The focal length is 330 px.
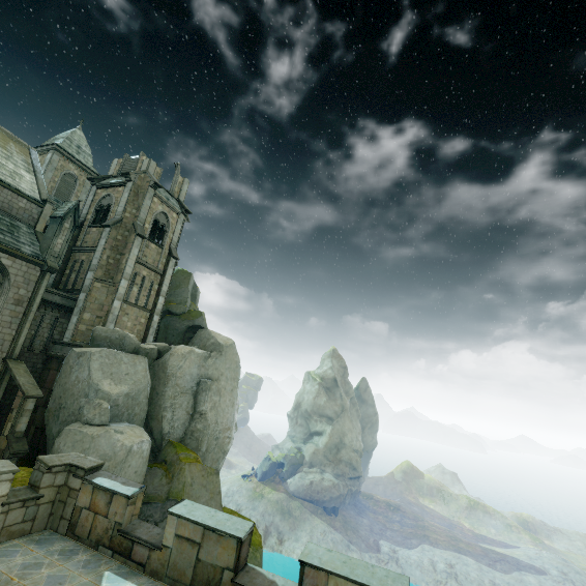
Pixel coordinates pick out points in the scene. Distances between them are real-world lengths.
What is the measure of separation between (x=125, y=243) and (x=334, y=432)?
178ft

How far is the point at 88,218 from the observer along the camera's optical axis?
1086 inches

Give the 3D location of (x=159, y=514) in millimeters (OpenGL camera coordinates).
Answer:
(-7741, -12857, -19352)

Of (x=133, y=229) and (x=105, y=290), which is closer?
(x=105, y=290)

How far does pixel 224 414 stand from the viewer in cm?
2735

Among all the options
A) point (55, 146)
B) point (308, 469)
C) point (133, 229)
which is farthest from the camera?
point (308, 469)

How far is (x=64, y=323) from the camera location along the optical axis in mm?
23840

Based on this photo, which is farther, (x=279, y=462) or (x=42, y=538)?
(x=279, y=462)

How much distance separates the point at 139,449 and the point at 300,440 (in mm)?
54974

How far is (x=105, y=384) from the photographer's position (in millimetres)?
20133

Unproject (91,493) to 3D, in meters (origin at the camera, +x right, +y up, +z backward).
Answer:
(-6.05, -6.02, -9.97)

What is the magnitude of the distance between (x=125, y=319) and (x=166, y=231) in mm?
8612

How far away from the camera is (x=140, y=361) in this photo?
22.6m

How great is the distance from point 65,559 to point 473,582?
2266 inches

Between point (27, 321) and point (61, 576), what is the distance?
1780cm

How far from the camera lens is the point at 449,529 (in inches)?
2421

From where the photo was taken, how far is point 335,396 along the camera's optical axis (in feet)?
231

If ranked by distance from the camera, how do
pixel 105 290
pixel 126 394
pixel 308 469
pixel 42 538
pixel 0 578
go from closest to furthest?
pixel 0 578
pixel 42 538
pixel 126 394
pixel 105 290
pixel 308 469

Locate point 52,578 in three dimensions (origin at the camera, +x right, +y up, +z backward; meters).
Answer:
(-5.69, -6.74, -7.86)

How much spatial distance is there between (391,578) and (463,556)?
59.0 metres

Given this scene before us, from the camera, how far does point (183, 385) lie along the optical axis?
24.6m

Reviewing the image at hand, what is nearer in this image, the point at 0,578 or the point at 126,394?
the point at 0,578

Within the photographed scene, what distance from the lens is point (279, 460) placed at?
62.0 m
